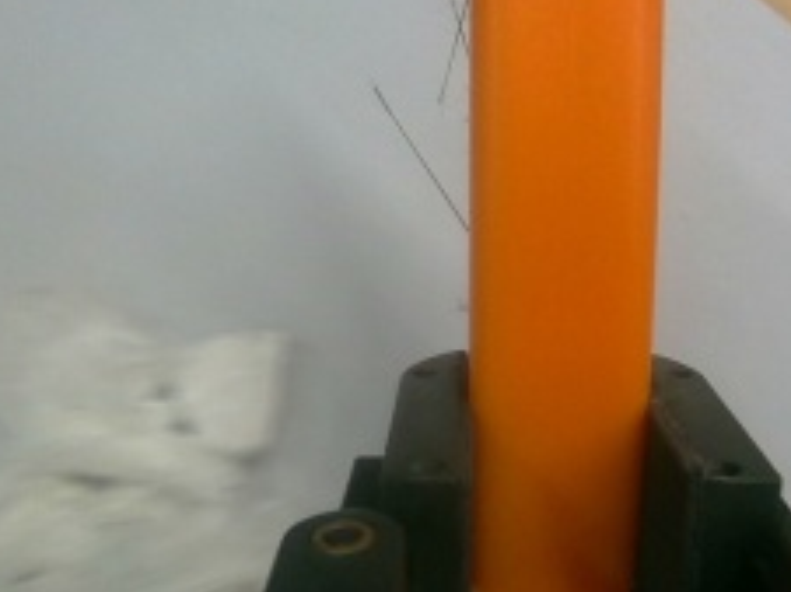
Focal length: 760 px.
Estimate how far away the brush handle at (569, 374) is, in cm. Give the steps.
Actual size ≈ 2.1 cm
Edges: (471, 372), (649, 376)
Size in the image = √((649 − 471)² + (376 − 372)²) = 178 px
Depth = focal length × actual size ÷ size in the image = 760 × 2.1 ÷ 178 = 9.0 cm
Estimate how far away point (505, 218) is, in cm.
8.5
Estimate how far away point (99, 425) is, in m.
0.20
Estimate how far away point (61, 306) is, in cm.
21.1
